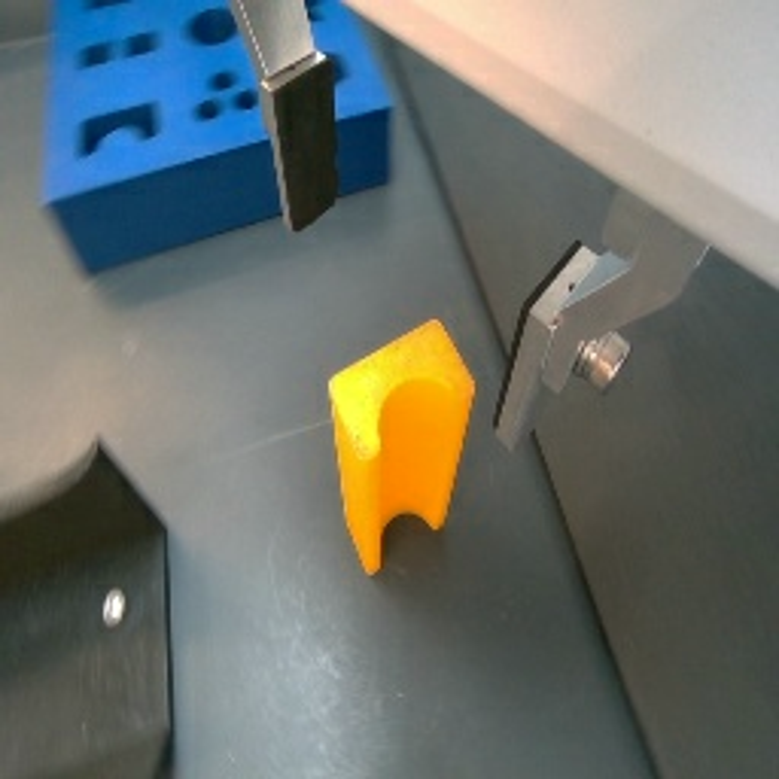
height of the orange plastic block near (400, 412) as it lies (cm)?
I'd say 10.0 cm.
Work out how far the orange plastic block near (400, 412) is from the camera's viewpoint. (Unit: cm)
Roughly 18.5 cm from the viewpoint.
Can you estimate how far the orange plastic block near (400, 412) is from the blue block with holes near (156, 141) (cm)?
About 23.8 cm apart.
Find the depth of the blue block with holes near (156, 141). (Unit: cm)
31.1 cm from the camera.
